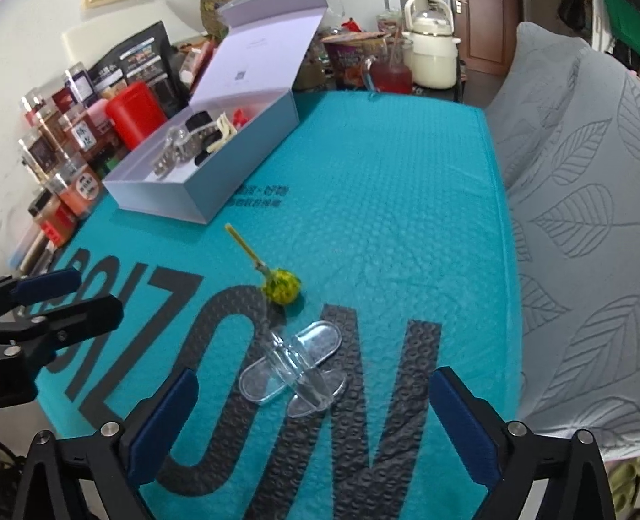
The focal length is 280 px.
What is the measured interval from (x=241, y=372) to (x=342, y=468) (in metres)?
0.10

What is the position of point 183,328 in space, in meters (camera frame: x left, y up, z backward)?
(0.114, -0.055, -0.209)

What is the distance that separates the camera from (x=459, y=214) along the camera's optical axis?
228 mm

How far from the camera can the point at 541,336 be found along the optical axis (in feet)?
0.73

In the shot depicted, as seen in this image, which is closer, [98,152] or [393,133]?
[393,133]

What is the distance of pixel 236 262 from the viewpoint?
0.795 feet

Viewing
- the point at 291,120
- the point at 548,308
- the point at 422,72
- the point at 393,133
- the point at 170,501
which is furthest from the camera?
the point at 422,72

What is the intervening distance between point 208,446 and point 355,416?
101mm

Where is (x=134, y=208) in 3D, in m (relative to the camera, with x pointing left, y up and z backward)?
(0.261, 0.079, -0.334)

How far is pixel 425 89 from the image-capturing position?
44.6cm

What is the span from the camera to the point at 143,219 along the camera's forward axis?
0.32 meters

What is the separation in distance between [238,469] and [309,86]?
0.64 m

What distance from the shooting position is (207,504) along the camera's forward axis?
11.8 centimetres

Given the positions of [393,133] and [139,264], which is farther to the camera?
[393,133]

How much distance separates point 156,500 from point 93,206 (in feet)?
1.62

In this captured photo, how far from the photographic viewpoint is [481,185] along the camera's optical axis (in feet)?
0.80

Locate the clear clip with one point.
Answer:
(295,374)

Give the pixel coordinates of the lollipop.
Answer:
(281,286)

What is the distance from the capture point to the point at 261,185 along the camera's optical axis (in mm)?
306
